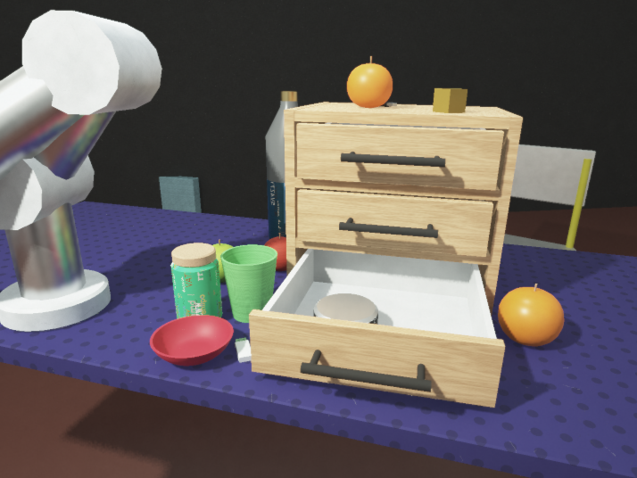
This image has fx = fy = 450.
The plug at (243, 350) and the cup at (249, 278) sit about 10 cm from each other.
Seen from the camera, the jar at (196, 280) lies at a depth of 60 cm.
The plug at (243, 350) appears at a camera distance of 57 cm.
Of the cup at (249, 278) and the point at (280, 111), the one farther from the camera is the point at (280, 111).
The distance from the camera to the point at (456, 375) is 45 cm.
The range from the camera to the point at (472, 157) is 56 cm.
